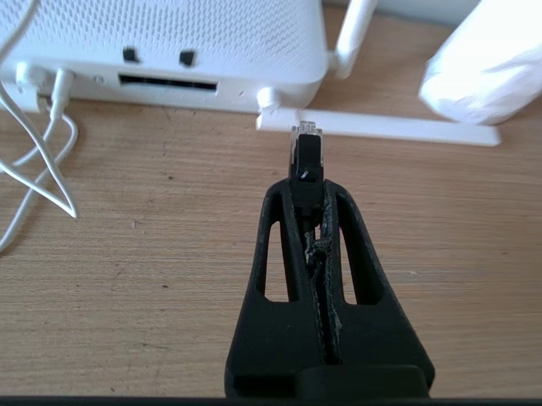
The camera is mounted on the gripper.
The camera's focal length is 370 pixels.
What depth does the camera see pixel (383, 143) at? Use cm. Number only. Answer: 27
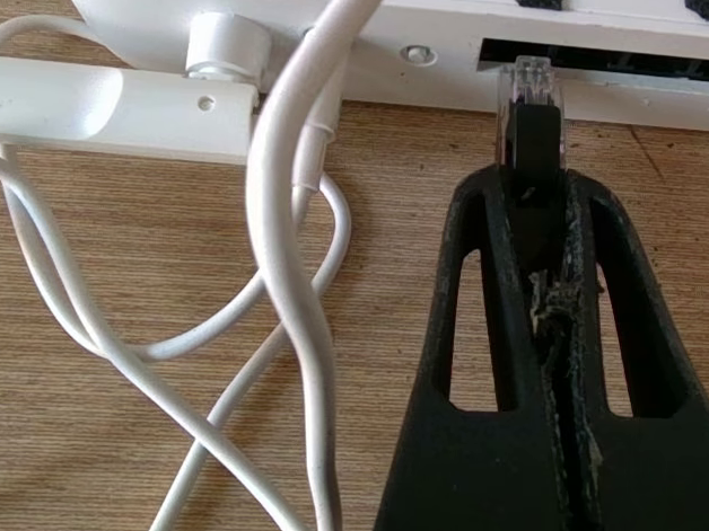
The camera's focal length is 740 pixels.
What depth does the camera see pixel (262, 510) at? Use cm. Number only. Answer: 14
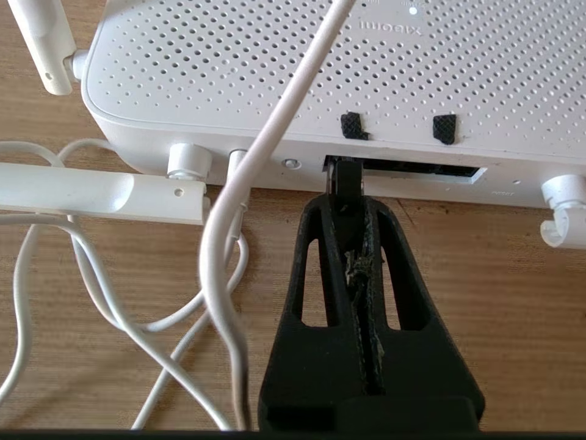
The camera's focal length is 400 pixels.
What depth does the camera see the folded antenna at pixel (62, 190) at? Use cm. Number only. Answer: 13
